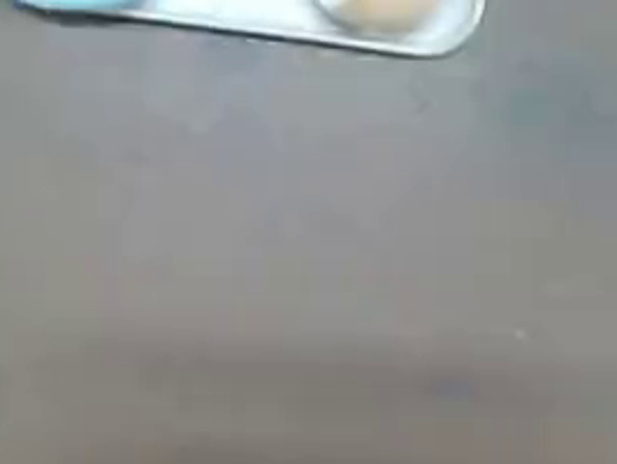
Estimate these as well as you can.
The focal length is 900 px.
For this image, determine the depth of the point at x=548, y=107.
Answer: 57.5 cm.
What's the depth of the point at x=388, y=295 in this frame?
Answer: 57.9 cm.
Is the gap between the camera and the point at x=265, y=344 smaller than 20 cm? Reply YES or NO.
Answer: NO.
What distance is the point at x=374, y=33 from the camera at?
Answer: 56.7 cm.
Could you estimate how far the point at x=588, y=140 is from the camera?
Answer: 57.7 cm.
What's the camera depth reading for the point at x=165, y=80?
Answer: 56.8 cm.
